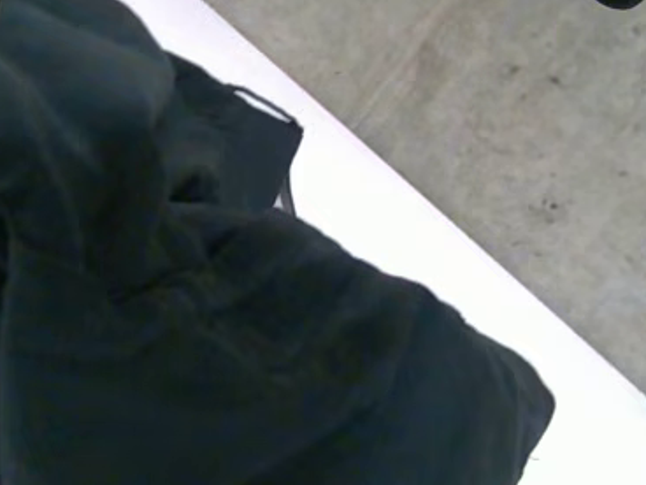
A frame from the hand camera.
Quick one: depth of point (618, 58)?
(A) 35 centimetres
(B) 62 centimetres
(B)
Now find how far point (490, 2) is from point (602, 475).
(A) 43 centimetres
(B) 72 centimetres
(A)
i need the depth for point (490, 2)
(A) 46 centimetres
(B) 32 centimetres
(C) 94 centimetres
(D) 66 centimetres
(D)
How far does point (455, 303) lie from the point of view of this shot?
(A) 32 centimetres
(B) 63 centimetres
(B)
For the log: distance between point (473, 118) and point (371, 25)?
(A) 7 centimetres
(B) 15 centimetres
(B)
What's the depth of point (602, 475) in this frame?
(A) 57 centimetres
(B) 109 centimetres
(A)
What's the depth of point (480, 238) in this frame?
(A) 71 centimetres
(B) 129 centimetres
(A)
